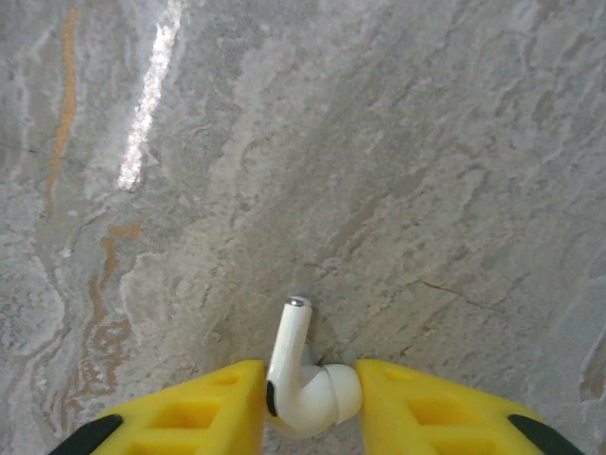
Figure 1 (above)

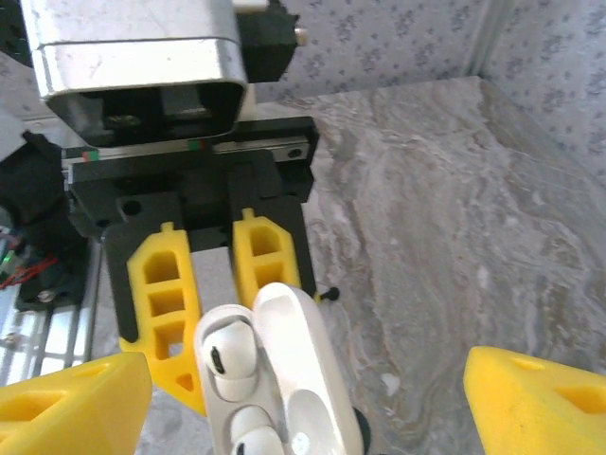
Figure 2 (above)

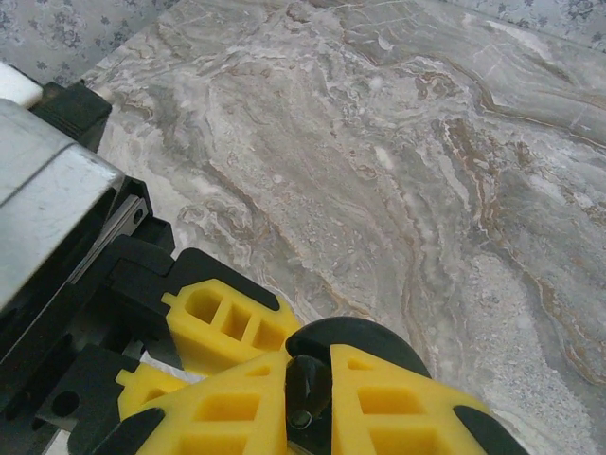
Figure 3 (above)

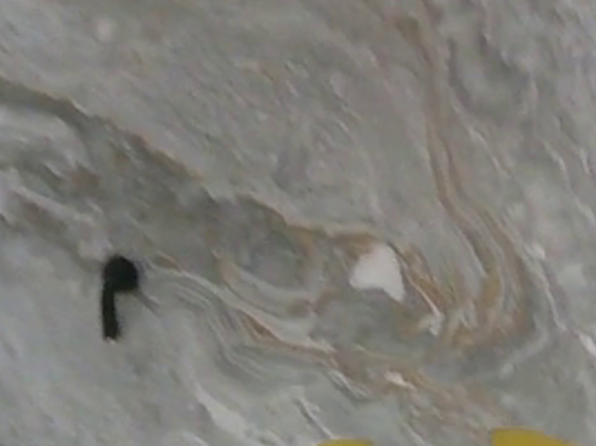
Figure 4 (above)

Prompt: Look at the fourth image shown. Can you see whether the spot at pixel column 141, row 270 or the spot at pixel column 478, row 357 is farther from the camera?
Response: the spot at pixel column 141, row 270

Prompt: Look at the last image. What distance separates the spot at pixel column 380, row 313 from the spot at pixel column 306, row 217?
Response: 1.9 inches

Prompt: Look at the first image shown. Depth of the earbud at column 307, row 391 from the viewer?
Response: 3.2 inches

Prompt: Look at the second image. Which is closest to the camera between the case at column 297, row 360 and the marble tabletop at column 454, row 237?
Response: the case

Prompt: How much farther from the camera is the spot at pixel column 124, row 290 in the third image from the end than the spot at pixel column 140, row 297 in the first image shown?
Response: 1.2 inches

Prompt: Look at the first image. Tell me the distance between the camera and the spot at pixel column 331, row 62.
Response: 2.6 inches

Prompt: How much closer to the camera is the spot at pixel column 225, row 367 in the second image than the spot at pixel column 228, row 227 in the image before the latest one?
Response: 10.5 inches

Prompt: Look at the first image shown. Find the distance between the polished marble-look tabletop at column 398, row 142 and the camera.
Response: 2.8 inches

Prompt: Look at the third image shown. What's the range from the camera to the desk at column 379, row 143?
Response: 15.6 inches

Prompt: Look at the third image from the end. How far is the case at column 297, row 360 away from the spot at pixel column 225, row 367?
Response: 0.9 inches

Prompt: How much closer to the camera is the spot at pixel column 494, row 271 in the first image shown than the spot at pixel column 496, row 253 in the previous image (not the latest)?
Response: 9.7 inches

